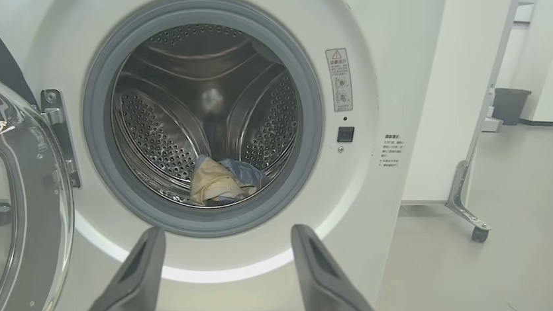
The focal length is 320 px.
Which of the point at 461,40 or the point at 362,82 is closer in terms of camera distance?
the point at 362,82

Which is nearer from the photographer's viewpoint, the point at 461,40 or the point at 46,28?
the point at 46,28

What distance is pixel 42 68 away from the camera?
384 mm

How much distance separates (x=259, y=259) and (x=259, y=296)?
2.89 inches

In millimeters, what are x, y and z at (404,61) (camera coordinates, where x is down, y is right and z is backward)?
(-108, 148, -426)

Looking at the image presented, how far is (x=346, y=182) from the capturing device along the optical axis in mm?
473

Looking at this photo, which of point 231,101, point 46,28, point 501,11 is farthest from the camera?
point 501,11

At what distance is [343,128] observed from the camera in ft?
1.480

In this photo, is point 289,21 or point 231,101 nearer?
point 289,21

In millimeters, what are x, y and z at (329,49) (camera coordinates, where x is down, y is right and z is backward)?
(-126, 62, -427)

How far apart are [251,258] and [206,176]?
18.0cm

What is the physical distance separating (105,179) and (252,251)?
248 millimetres

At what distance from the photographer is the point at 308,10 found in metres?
0.419

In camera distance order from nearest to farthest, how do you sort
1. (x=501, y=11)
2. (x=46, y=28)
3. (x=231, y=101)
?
(x=46, y=28) < (x=231, y=101) < (x=501, y=11)

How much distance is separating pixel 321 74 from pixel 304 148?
0.310 ft

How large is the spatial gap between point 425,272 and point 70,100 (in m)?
1.143

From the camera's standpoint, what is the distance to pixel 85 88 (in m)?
0.404

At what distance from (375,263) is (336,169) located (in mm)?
171

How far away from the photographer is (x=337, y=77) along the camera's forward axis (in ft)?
1.421

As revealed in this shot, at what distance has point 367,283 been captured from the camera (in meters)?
0.530

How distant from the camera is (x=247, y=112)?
79.1 cm

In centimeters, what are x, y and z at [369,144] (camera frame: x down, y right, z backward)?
(-1.2, 12.0, -45.7)

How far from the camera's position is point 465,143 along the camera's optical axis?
1253 mm
